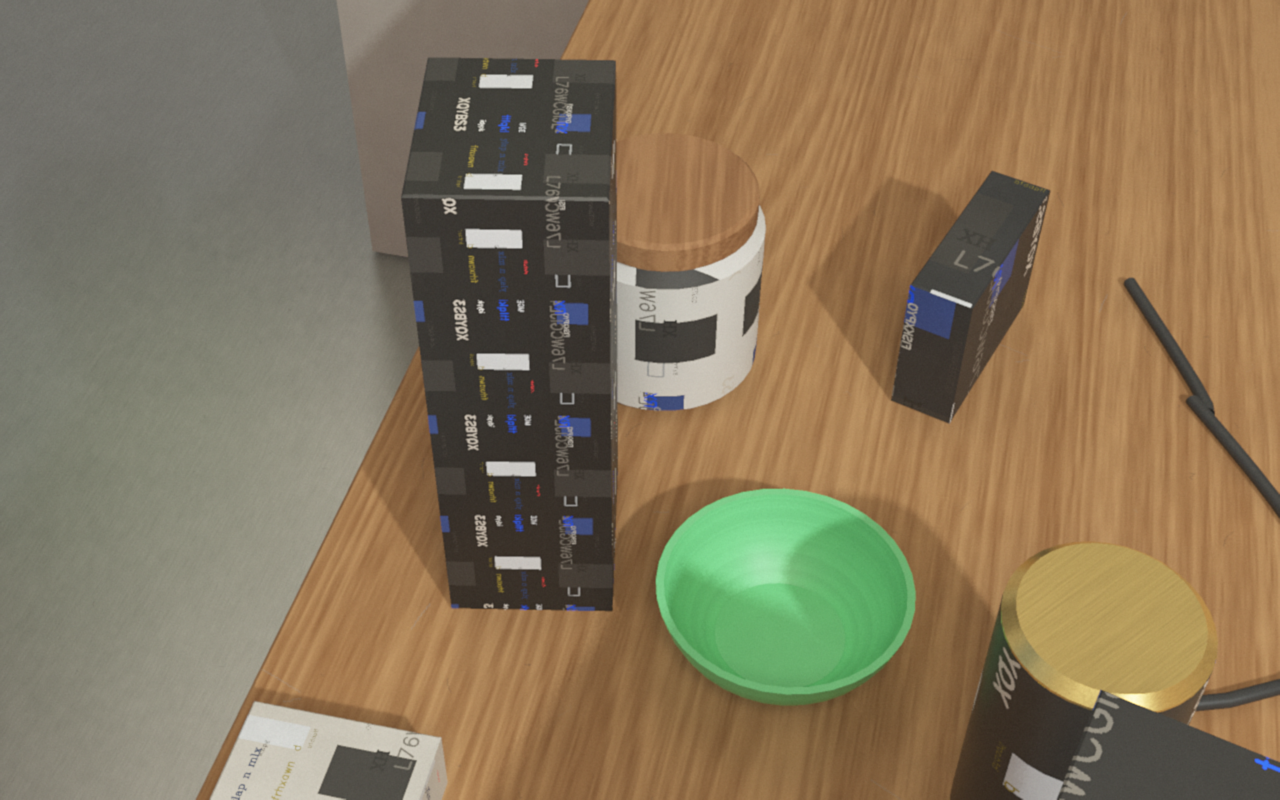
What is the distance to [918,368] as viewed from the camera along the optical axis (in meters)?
0.72

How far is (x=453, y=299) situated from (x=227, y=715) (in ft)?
3.72

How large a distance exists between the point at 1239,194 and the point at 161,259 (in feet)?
4.89

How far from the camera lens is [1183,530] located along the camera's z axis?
27.17 inches

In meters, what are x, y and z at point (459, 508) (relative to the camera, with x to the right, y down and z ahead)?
(-0.067, 0.041, 0.614)

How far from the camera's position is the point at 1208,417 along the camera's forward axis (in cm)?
72.8

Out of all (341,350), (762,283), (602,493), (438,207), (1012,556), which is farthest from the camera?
(341,350)

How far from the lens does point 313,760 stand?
0.57m

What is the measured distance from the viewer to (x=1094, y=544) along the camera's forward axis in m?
0.53

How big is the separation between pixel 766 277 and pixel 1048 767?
1.119ft

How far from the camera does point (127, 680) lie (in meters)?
1.60

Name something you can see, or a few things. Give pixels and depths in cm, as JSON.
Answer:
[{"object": "bowl", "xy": [785, 595], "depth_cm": 66.0}, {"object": "box", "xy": [968, 295], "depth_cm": 68.6}]

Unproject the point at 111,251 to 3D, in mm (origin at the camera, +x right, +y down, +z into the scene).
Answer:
(-657, -185, 2044)

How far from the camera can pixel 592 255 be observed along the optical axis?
0.53 m

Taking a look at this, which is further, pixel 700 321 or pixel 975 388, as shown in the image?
pixel 975 388

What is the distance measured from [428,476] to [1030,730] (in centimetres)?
29.8

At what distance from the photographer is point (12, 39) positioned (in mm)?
2371

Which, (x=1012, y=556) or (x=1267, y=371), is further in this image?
(x=1267, y=371)
